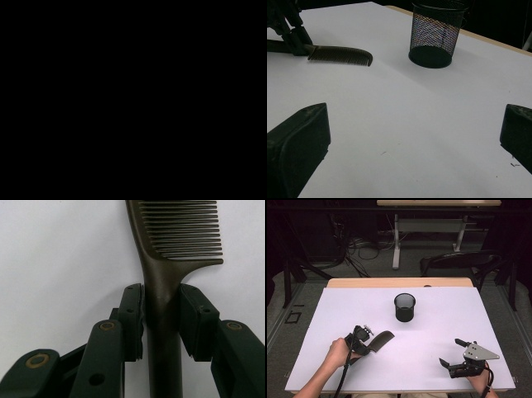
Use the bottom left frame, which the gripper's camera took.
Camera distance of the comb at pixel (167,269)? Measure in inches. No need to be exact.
4 inches.
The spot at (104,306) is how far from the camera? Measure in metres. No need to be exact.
0.11 metres.
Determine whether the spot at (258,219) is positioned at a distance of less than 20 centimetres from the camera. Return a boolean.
True
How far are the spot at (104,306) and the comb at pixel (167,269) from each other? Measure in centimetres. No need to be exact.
5 centimetres.
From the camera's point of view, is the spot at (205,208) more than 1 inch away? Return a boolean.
True
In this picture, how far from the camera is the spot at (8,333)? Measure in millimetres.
119 millimetres.
